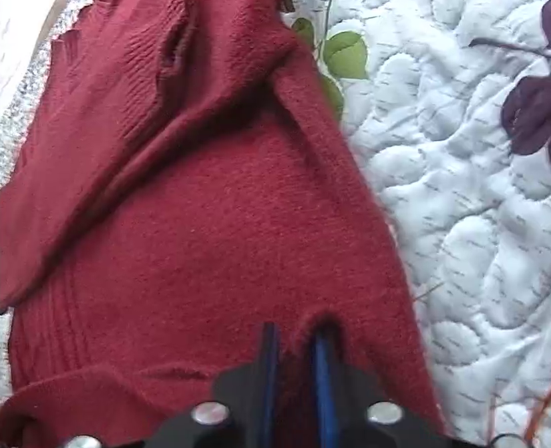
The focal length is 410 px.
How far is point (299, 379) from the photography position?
13.5cm

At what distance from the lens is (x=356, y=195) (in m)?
0.135

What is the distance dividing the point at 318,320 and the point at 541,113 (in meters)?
0.092

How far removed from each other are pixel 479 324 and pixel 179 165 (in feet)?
0.506

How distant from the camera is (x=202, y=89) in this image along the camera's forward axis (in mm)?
185

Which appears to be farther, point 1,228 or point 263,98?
point 1,228

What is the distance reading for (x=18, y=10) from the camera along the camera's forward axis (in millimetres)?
669

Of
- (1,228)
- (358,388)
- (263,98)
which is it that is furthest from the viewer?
(1,228)

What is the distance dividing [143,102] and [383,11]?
13.5cm

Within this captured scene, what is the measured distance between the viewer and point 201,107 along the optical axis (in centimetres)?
18.2

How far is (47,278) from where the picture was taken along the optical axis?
12.73 inches

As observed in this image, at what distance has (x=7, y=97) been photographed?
62.0 centimetres

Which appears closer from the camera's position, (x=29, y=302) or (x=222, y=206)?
(x=222, y=206)

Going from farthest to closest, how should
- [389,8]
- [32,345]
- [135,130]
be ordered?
[32,345], [135,130], [389,8]

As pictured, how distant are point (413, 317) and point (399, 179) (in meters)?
0.047

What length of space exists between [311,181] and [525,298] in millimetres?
84

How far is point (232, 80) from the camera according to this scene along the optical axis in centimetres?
16.6

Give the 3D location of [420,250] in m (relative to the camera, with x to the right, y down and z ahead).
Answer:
(0.048, 0.009, 0.129)

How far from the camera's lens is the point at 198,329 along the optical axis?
0.601 feet

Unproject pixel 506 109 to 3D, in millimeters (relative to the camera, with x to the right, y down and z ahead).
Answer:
(66, -33, 102)

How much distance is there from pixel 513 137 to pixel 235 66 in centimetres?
11.4

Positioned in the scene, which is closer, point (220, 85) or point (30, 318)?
point (220, 85)

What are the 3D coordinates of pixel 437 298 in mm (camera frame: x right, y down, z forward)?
(52, 24, 124)
